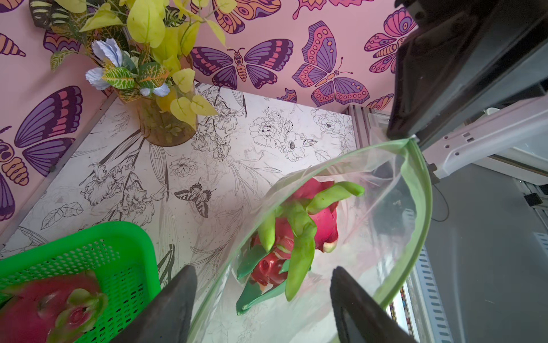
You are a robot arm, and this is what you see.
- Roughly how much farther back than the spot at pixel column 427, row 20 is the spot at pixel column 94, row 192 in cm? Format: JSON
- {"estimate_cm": 27.1}
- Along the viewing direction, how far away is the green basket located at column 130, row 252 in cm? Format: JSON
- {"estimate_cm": 32.6}
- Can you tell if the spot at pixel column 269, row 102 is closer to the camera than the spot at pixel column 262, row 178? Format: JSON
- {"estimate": false}
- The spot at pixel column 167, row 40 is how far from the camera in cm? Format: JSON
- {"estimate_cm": 34.8}
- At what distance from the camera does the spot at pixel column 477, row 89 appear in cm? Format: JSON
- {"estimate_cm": 10.3}
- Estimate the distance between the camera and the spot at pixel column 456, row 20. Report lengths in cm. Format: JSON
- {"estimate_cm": 10.8}
